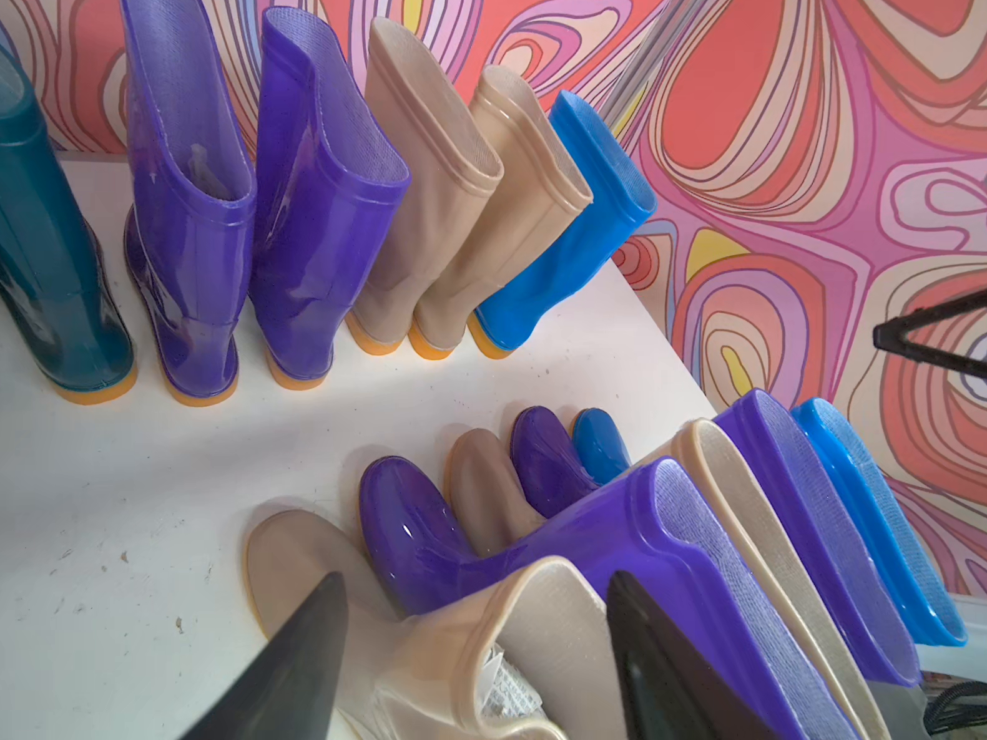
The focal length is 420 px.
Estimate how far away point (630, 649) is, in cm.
8.2
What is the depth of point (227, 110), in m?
0.212
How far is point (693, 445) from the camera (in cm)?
24.4
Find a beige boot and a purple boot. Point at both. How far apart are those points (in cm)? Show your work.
Beige boot: at (414, 102), depth ≈ 30.0 cm
Purple boot: at (334, 176), depth ≈ 23.2 cm
Difference in the image plane ≈ 8.5 cm
Depth difference = 30.0 − 23.2 = 6.8 cm
Distance = √(difference in the image plane² + depth difference²) = √(8.5² + 6.8²) = 10.9 cm
